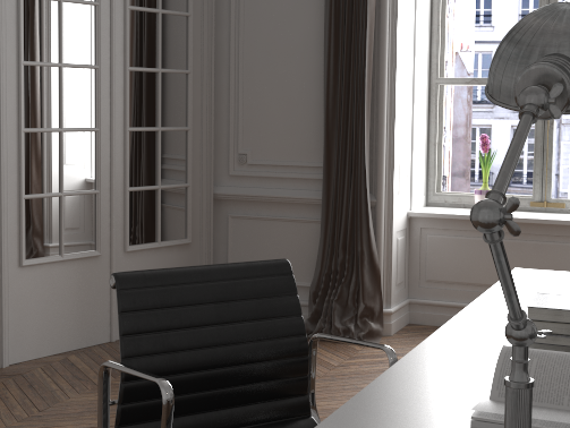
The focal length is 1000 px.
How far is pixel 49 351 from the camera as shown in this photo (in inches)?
206

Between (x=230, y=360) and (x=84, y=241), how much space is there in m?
3.14

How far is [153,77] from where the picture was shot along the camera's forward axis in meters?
5.66

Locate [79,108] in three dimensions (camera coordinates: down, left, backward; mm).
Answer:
(-557, 1077, -5268)

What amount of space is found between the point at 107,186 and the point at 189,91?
82cm

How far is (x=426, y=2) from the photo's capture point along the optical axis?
241 inches

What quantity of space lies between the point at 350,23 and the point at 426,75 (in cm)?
79

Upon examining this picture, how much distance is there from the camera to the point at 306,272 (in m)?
5.99

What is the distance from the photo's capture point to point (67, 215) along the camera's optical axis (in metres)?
5.26

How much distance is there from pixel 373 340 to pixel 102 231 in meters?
1.60

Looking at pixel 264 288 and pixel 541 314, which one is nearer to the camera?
pixel 541 314

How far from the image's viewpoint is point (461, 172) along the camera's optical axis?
905 centimetres

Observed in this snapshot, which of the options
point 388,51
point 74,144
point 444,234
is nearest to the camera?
point 74,144

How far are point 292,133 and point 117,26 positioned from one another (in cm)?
122

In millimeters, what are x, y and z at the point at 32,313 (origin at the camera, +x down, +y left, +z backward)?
(503, 1284, -5130)

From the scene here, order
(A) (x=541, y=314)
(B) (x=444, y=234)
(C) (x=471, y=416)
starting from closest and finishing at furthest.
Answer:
1. (C) (x=471, y=416)
2. (A) (x=541, y=314)
3. (B) (x=444, y=234)

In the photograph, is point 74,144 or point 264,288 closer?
point 264,288

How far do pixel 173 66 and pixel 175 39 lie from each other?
156 mm

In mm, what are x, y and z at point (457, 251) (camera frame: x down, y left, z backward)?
(226, -1031, -5982)

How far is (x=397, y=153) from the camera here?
227 inches

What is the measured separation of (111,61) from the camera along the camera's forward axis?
540cm

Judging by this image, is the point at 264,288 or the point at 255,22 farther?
the point at 255,22

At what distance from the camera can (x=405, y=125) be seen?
5872mm
